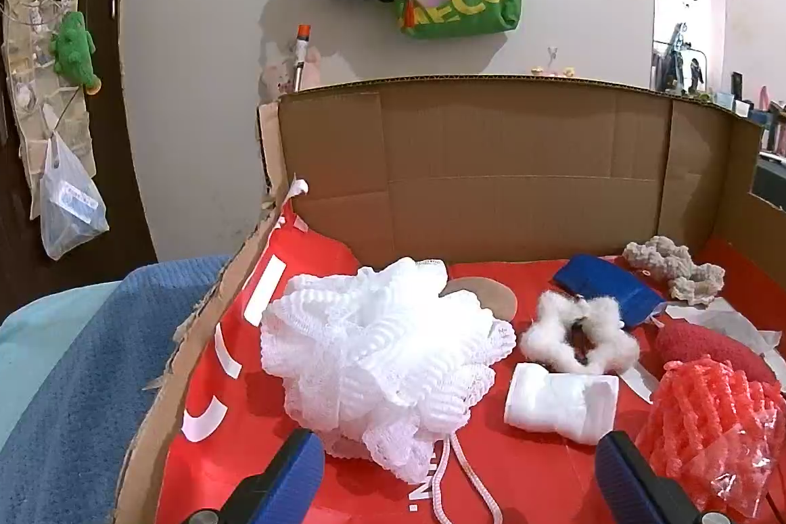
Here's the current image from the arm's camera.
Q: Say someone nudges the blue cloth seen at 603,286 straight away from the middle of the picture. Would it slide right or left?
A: right
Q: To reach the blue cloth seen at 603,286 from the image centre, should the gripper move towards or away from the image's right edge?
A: towards
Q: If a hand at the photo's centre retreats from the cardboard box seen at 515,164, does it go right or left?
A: left
